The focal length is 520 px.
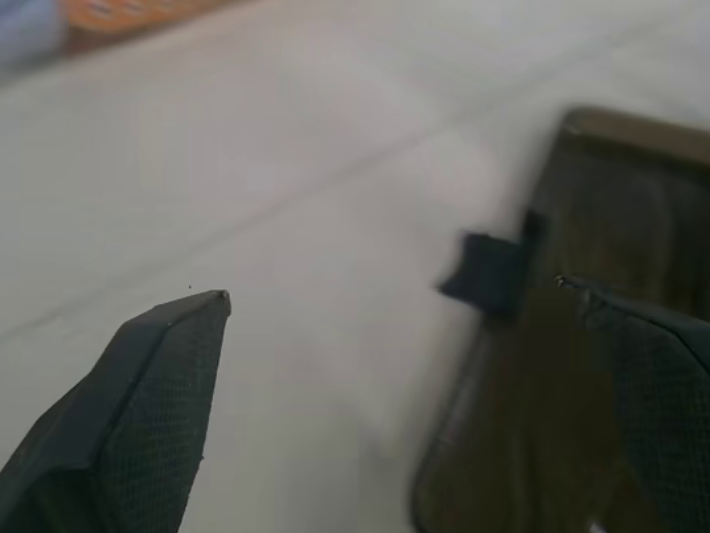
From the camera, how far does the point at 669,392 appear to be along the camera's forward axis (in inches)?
2.90

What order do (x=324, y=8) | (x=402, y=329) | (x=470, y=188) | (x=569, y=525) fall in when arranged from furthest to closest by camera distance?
(x=324, y=8) → (x=470, y=188) → (x=402, y=329) → (x=569, y=525)

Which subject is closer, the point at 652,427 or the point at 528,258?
the point at 652,427

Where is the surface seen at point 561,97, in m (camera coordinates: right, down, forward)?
(0.104, -0.085, 0.261)

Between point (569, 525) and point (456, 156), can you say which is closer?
point (569, 525)

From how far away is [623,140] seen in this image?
23.1 centimetres

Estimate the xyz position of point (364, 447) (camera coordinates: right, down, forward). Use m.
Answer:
(0.003, 0.054, 0.153)

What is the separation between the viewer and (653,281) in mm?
182

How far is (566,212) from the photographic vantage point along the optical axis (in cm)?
20.3

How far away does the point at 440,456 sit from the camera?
0.150m

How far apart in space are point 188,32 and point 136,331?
29.9 cm

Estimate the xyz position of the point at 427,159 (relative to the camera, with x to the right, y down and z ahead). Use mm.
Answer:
(33, -48, 236)

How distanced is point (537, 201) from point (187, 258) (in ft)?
0.468

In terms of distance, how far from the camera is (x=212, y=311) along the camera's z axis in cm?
9.2

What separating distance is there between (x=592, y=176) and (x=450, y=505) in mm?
146

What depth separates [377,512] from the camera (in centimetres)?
14.2

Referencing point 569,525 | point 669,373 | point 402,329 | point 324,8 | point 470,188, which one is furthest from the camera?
point 324,8

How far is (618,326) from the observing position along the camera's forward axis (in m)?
0.088

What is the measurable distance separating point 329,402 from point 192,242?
0.093 metres

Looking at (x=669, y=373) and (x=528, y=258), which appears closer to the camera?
(x=669, y=373)

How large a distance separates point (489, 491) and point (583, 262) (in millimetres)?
90

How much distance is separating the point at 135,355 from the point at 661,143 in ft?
0.787

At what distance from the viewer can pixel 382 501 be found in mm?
144
